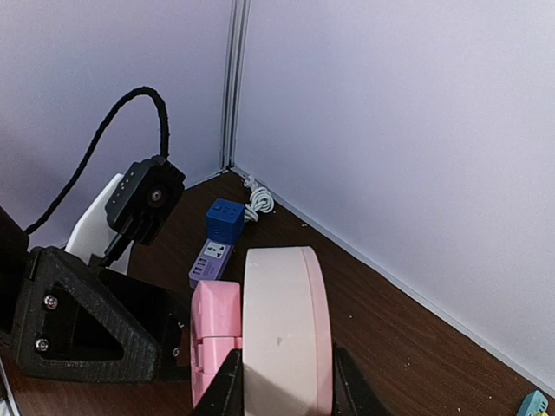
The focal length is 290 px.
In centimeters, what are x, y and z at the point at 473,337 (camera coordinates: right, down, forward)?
(41.3, 28.4, 49.9)

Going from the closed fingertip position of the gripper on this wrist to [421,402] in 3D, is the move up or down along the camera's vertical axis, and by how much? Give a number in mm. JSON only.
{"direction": "down", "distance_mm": 278}

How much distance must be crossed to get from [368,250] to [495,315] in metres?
0.33

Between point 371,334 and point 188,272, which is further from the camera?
point 188,272

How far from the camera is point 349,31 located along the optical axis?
0.47m

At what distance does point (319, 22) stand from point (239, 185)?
1.473ft

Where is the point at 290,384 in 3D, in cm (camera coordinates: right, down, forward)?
(0.2, 5.3, 7.7)

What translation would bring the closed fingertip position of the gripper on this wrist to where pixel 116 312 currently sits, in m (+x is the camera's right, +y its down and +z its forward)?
(-0.065, -0.014, 0.004)

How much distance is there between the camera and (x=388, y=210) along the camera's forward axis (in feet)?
1.88

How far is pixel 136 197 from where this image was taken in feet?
0.52

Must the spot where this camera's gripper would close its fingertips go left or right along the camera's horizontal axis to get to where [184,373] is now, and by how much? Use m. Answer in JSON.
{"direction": "left", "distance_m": 0.061}

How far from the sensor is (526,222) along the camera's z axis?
1.246 ft

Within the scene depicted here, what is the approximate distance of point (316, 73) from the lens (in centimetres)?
56.1

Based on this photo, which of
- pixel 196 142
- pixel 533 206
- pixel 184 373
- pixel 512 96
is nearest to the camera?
pixel 184 373

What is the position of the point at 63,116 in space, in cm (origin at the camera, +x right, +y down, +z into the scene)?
(-41.0, -16.9, 43.1)

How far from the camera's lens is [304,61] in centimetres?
56.5

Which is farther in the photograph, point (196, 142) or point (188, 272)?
point (196, 142)

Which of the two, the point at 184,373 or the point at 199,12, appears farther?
the point at 199,12

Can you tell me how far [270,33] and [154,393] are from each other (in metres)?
0.73

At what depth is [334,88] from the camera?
54.9cm

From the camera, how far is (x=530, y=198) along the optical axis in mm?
365

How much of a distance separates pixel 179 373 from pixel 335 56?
0.56 metres

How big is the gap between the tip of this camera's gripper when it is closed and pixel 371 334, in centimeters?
46.1

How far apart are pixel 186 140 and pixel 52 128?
1.126ft

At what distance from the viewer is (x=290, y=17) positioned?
0.54 meters

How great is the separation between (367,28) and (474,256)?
0.47 metres

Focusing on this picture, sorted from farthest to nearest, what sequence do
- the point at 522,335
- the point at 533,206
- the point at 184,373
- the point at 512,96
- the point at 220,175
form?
the point at 220,175
the point at 522,335
the point at 533,206
the point at 512,96
the point at 184,373
